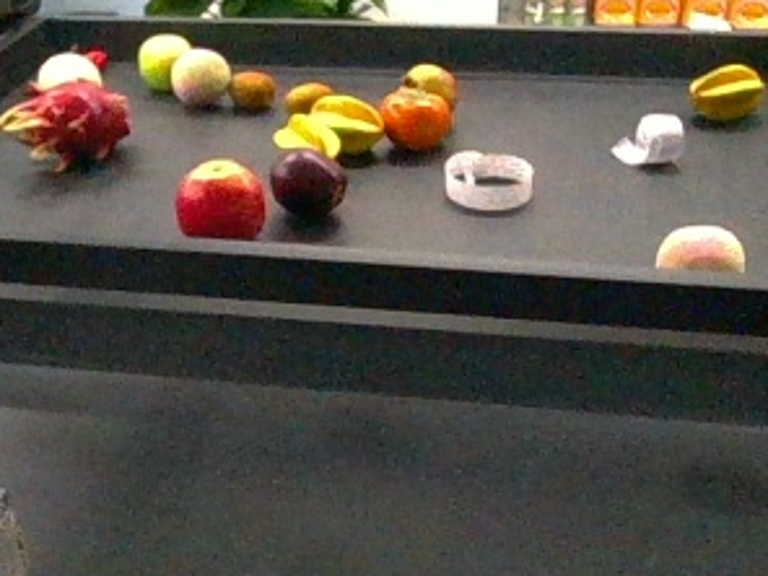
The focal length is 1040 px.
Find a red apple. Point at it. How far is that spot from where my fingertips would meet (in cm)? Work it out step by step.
Where the fingertips would meet: at (419, 516), depth ≈ 10.0 cm
Red apple: at (219, 195), depth ≈ 106.4 cm
Forward = object depth - fingertip depth = 106.4 - 10.0 = 96.4 cm
Right of the fingertips ≈ -13.0 cm
Down from the fingertips ≈ -11.4 cm
Straight-line distance = √(forward² + right² + down²) = √(96.4² + (-13.0)² + (-11.4)²) = 97.9 cm
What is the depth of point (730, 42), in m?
1.467
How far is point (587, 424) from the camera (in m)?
0.808
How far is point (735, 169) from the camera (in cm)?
121.2
